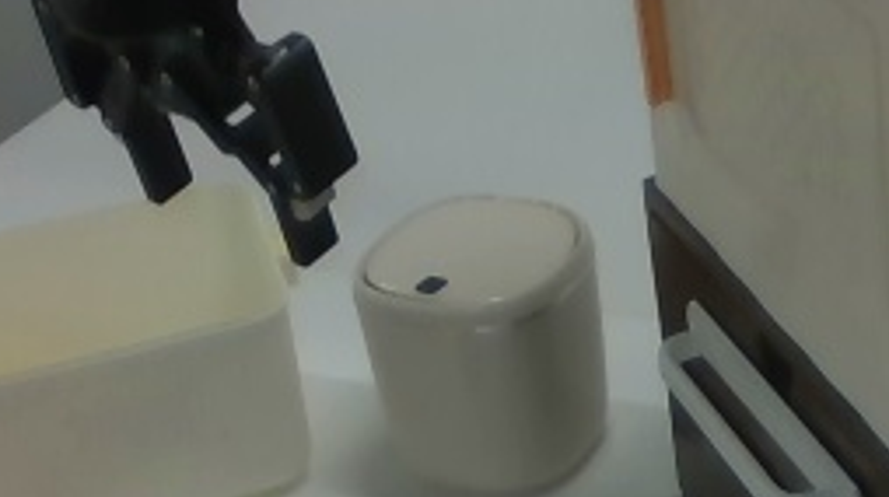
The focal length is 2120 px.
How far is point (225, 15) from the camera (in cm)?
79.7
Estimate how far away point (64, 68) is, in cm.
88.0
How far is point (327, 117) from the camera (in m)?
0.807
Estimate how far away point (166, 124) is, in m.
0.899
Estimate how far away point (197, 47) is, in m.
0.799
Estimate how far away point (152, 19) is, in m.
0.781
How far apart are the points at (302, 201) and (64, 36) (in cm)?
12.5
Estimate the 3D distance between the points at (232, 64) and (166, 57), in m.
0.032
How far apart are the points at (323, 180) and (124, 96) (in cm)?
9.9
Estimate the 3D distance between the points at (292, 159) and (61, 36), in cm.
13.1
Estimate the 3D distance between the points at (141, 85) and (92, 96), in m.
0.049
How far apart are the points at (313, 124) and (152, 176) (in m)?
0.129
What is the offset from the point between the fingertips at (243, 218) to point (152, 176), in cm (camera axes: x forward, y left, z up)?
1.2, 4.0, 1.9
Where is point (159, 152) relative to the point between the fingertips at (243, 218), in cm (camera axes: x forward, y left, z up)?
1.1, 3.7, 2.9
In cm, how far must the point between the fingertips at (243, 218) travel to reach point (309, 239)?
5.5
